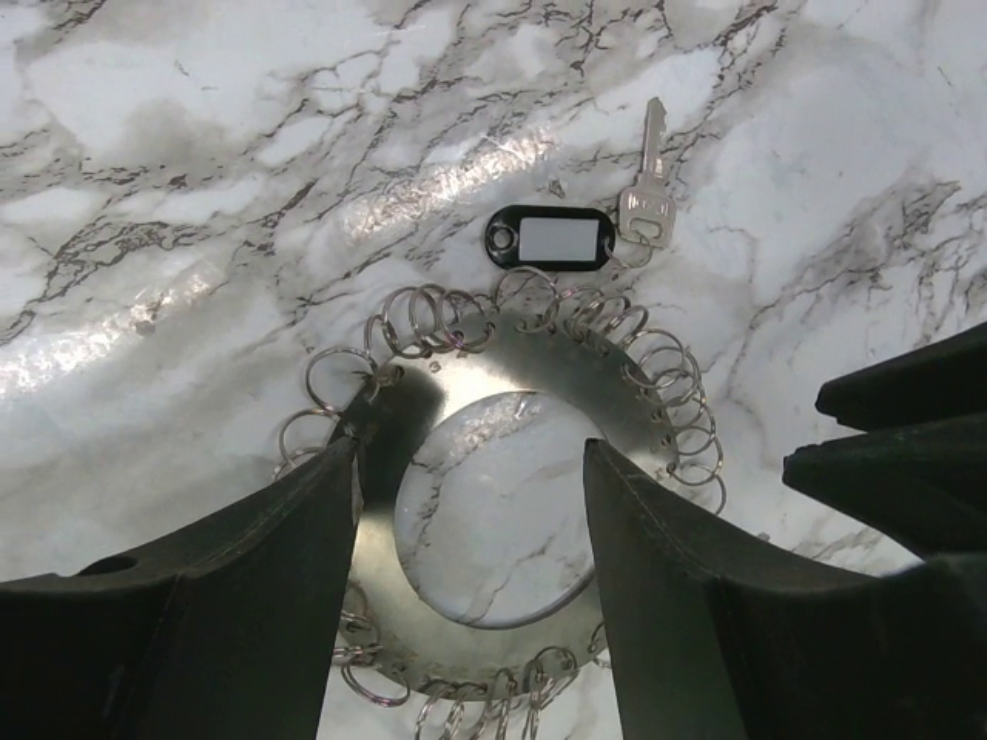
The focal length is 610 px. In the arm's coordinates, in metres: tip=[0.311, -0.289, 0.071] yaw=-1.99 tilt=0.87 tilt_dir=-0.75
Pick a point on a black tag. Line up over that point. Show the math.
Black tag: pixel (551, 239)
Where the gripper would land: (421, 424)
Gap right in the picture: about 0.046 m
Gap up in the picture: about 0.062 m
Picture right, in the arm's axes = (cos(yaw), sin(yaw)) = (cos(-1.99), sin(-1.99)) = (-0.407, -0.913)
Picture up, in the arm's axes = (-sin(yaw), cos(yaw)) = (0.913, -0.407)
Move = gap right * picture right + gap up * picture up = 0.046 * (-0.407, -0.913) + 0.062 * (0.913, -0.407) = (0.038, -0.067) m
New position = tip + move = (0.311, -0.289) + (0.038, -0.067) = (0.349, -0.356) m
Distance to move = sqrt(0.038^2 + (-0.067)^2) = 0.077 m
Lined up before moving (within 0.02 m)? 0.077 >= 0.02, so no
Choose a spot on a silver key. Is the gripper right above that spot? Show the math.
Silver key: pixel (648, 185)
Where the gripper would land: (421, 424)
Gap right in the picture: about 0.085 m
Gap up in the picture: about 0.084 m
Picture right, in the arm's axes = (cos(yaw), sin(yaw)) = (cos(-1.99), sin(-1.99)) = (-0.407, -0.913)
Picture up, in the arm's axes = (-sin(yaw), cos(yaw)) = (0.913, -0.407)
Move = gap right * picture right + gap up * picture up = 0.085 * (-0.407, -0.913) + 0.084 * (0.913, -0.407) = (0.042, -0.112) m
New position = tip + move = (0.311, -0.289) + (0.042, -0.112) = (0.353, -0.401) m
Distance to move = sqrt(0.042^2 + (-0.112)^2) = 0.120 m
Lined up (within 0.02 m)? 0.120 >= 0.02, so no
